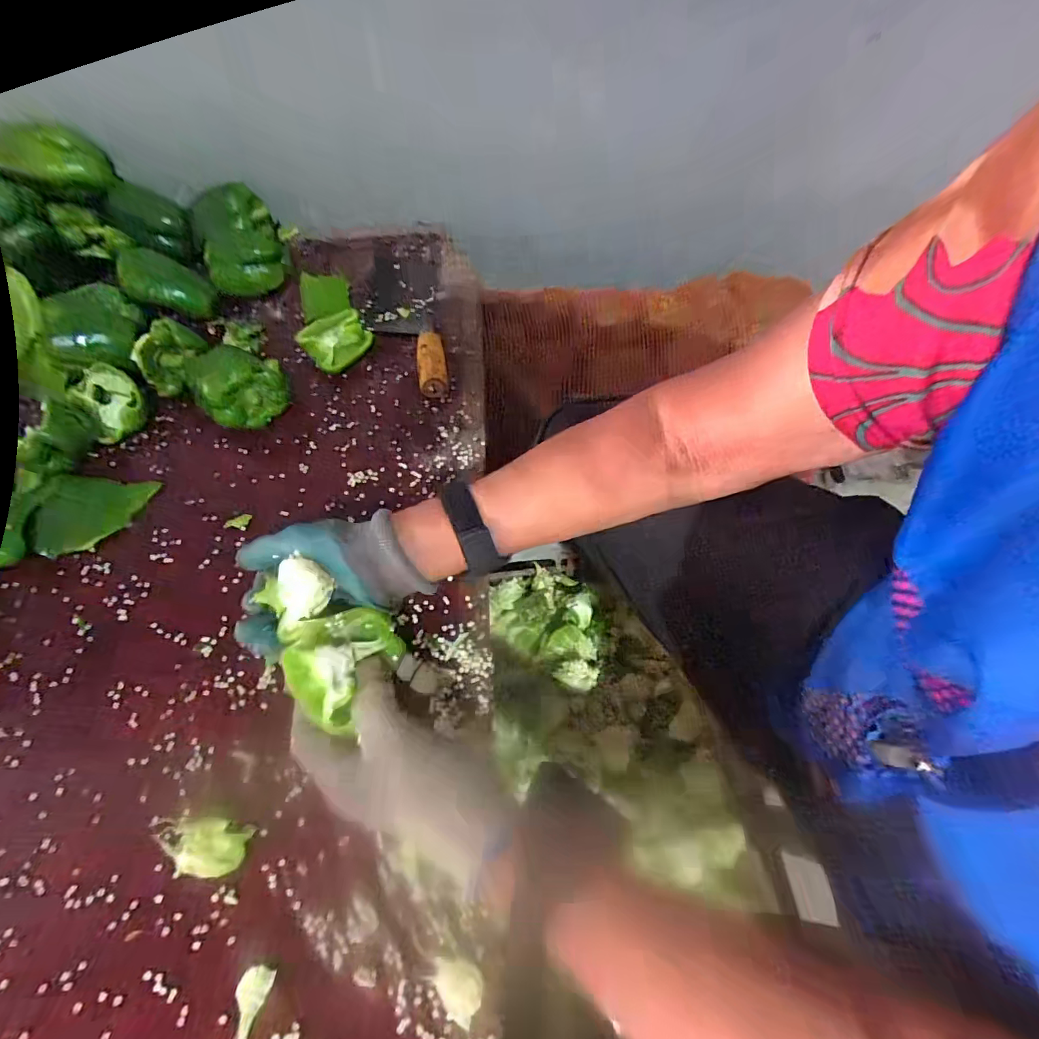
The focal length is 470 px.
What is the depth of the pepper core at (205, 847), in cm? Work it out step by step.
Opposite edges: (155, 834), (254, 834)
Physical size ≈ 6.7 cm
Size in the image = 254 - 155 = 99 px
Depth = focal length * physical size / size in the image = 470 * 6.7 / 99 = 31.8 cm
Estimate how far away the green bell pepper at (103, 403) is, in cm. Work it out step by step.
Opposite edges: (88, 367), (132, 436)
Physical size ≈ 8.8 cm
Size in the image = sqrt((132 - 88)^2 + (436 - 367)^2) = 82 px
Depth = focal length * physical size / size in the image = 470 * 8.8 / 82 = 50.4 cm
